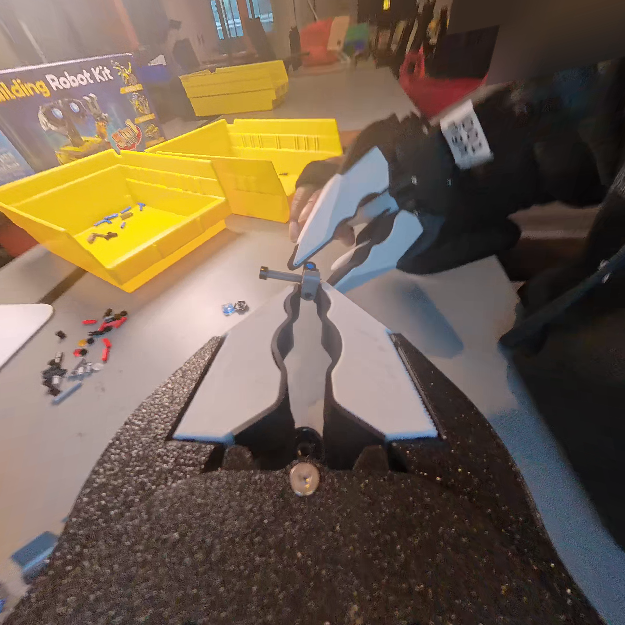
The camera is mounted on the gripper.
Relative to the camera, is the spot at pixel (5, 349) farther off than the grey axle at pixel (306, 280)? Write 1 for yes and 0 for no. 1
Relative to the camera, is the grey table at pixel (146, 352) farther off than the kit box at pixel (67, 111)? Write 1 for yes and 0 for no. 0
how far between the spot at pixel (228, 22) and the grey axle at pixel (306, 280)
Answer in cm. They're about 510.7 centimeters apart.
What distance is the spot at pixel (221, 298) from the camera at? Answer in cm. Approximately 33.1 centimeters.
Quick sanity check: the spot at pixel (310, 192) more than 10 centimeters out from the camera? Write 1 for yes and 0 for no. 1
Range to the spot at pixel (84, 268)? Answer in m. Roughly 0.396 meters from the viewpoint.
